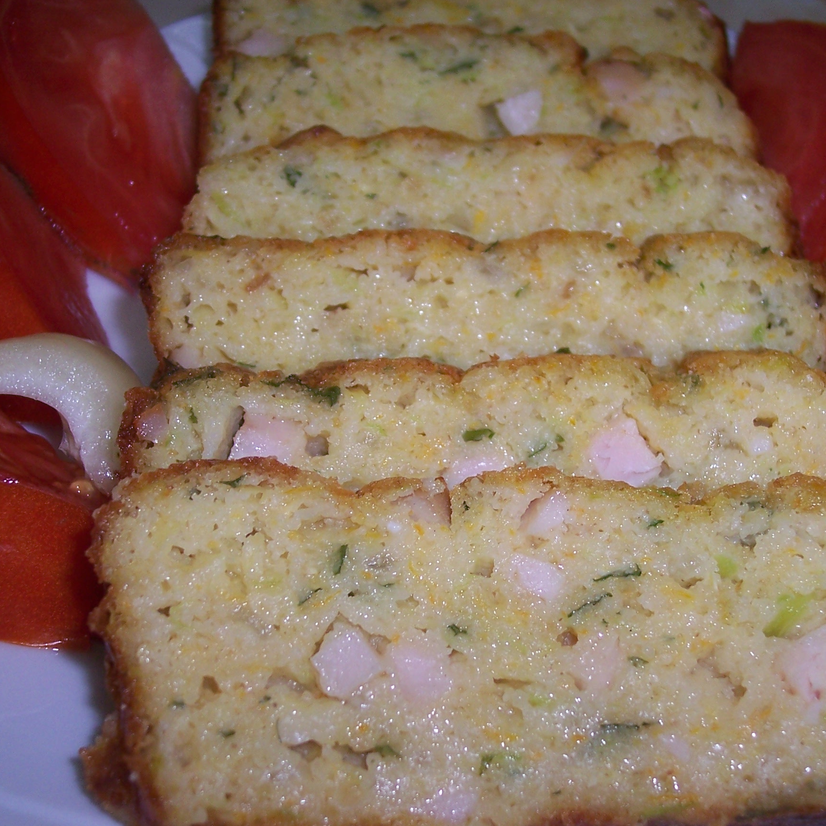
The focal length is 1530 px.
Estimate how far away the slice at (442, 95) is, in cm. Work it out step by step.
Endpoints: (198, 95), (727, 88)
Physical size: about 10.7 cm
Size in the image = sqrt((727 - 198)^2 + (95 - 88)^2) = 529 px
Depth = focal length * physical size / size in the image = 1530 * 10.7 / 529 = 30.9 cm
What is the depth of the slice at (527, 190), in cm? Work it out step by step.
Endpoints: (197, 178), (787, 194)
Physical size: about 10.9 cm
Size in the image = sqrt((787 - 197)^2 + (194 - 178)^2) = 590 px
Depth = focal length * physical size / size in the image = 1530 * 10.9 / 590 = 28.3 cm
